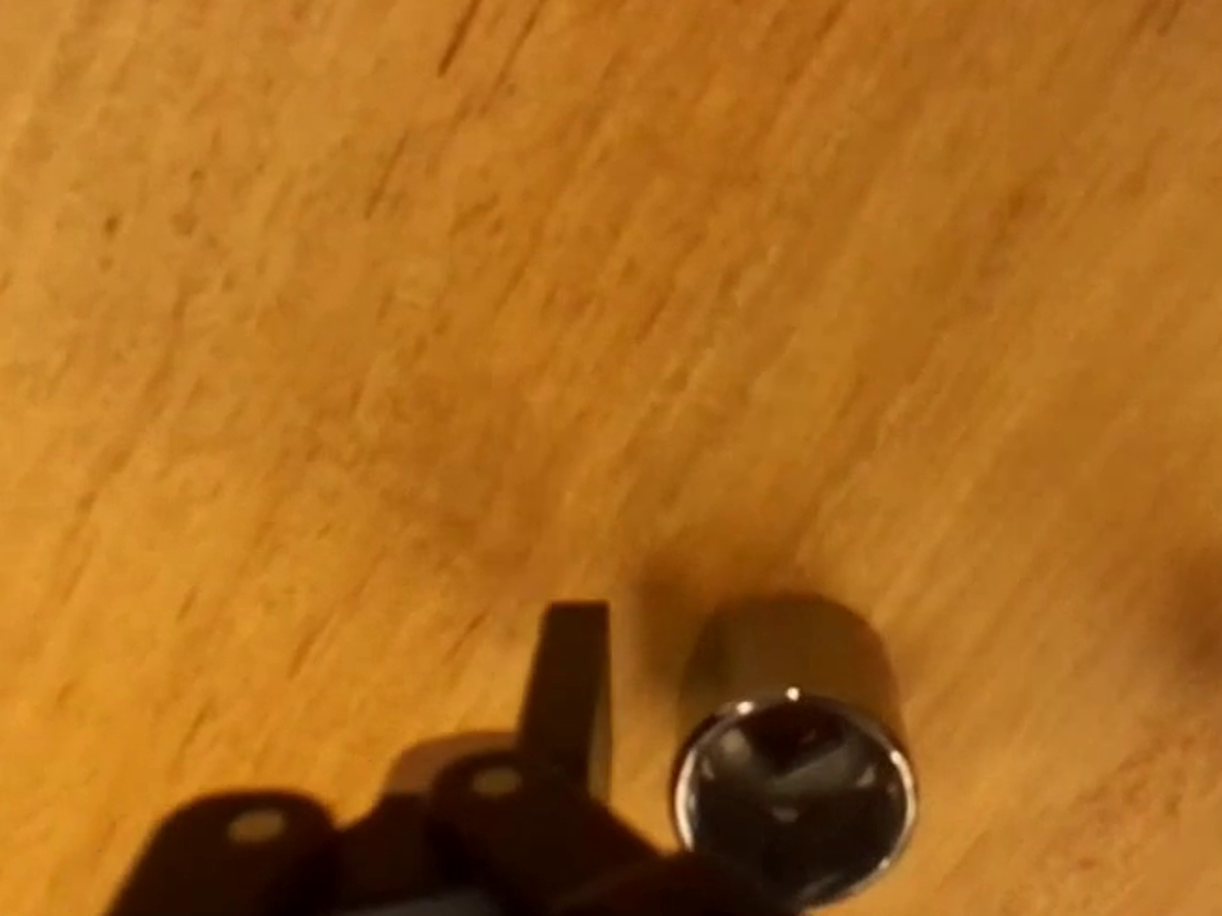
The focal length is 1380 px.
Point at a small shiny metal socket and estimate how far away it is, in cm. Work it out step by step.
Pixel: (798, 785)
Endpoints: (682, 752), (903, 752)
Apparent size = 903 - 682 = 221 px
Real size ≈ 2.4 cm
Distance = focal length · real size / apparent size = 1380 · 2.4 / 221 = 15.0 cm
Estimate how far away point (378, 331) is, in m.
0.163
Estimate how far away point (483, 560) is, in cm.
17.1
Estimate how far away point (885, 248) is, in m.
0.157
